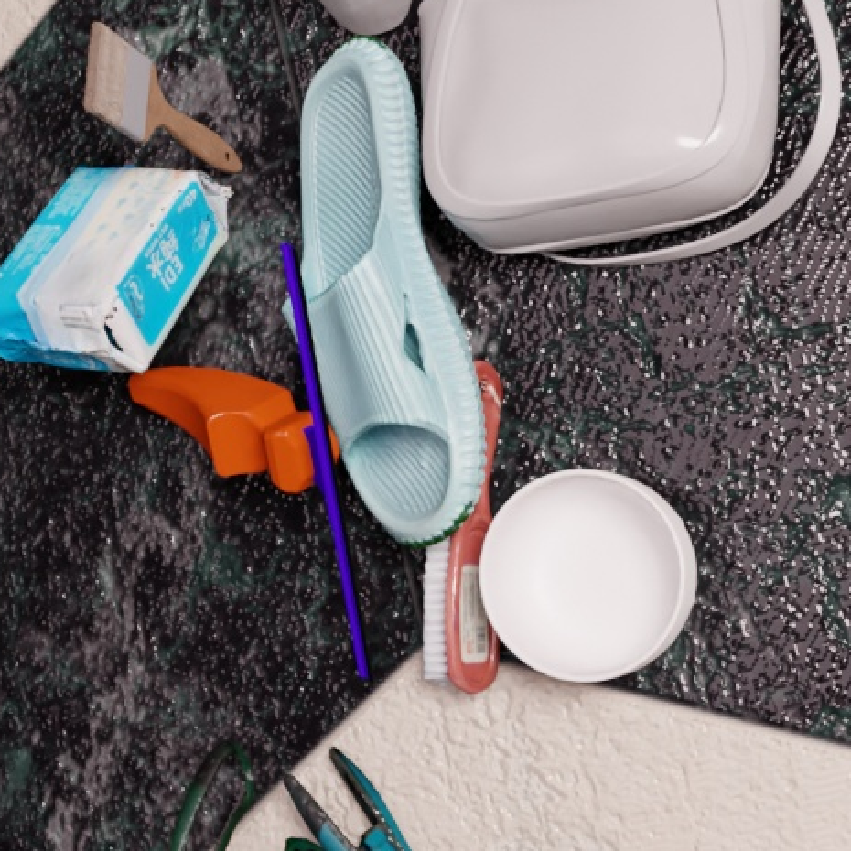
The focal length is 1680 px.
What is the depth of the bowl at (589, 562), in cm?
83.0
